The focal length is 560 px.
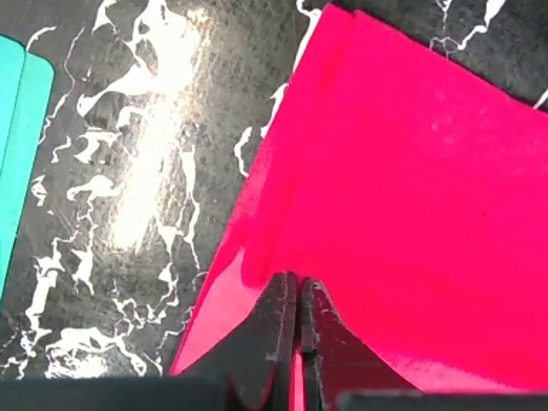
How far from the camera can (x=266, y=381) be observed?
0.080m

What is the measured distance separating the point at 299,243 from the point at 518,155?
0.096 meters

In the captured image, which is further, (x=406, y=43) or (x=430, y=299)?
(x=430, y=299)

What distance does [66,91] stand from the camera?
0.734 ft

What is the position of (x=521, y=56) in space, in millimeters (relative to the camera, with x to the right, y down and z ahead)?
(94, -57, 205)

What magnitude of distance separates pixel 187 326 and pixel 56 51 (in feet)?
0.422

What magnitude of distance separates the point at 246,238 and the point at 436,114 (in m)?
0.093

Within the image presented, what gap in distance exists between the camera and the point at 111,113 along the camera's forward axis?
22.5cm

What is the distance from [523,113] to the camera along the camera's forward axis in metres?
0.211

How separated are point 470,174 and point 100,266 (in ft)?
0.538

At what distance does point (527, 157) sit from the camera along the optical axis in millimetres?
215

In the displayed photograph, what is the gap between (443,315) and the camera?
0.244 meters

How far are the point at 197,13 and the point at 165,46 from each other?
0.017 metres

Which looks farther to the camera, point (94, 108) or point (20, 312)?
point (20, 312)

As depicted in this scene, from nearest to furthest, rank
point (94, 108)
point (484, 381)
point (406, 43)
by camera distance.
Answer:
point (406, 43) → point (94, 108) → point (484, 381)

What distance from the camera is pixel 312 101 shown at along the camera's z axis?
0.215m

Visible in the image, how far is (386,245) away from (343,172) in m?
0.037

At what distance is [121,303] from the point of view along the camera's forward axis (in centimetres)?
25.6

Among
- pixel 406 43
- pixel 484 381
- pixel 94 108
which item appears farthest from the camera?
pixel 484 381

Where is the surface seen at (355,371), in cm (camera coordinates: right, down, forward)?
(1.2, 2.5, 8.3)

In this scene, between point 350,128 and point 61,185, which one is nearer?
point 350,128

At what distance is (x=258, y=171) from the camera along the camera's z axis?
22.8 cm

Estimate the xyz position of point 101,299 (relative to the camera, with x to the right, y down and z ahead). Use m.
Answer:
(-0.078, 0.043, 0.256)
